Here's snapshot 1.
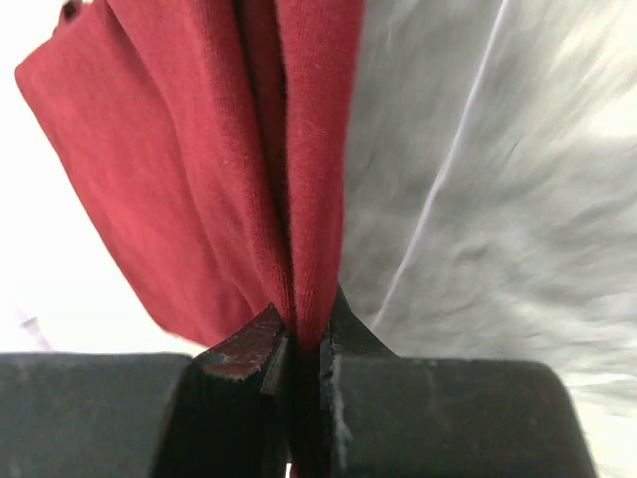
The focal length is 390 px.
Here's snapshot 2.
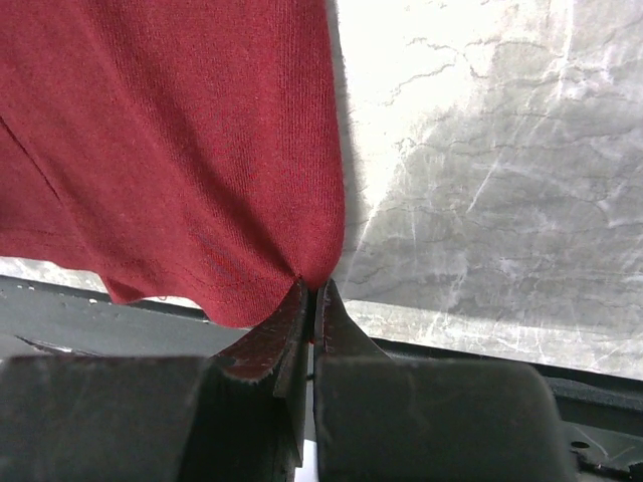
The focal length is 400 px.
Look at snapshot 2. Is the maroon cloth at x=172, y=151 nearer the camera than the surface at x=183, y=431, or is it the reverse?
the surface at x=183, y=431
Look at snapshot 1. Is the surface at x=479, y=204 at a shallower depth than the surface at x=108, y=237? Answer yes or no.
yes
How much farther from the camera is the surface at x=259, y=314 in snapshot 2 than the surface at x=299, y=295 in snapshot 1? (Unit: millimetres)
50 mm
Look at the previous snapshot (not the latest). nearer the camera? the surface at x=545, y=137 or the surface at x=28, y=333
the surface at x=545, y=137
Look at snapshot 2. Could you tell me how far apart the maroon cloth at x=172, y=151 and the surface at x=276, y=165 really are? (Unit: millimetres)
34 mm
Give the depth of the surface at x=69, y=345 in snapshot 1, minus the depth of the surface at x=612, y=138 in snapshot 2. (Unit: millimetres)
505 mm
